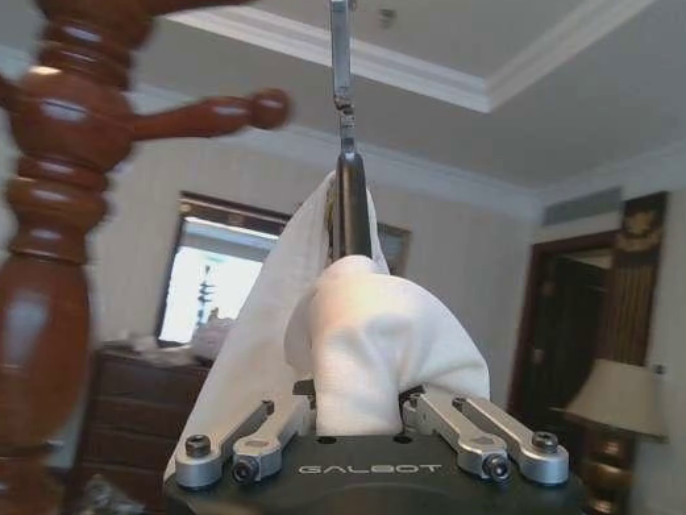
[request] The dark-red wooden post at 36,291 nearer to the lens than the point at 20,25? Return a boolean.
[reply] True
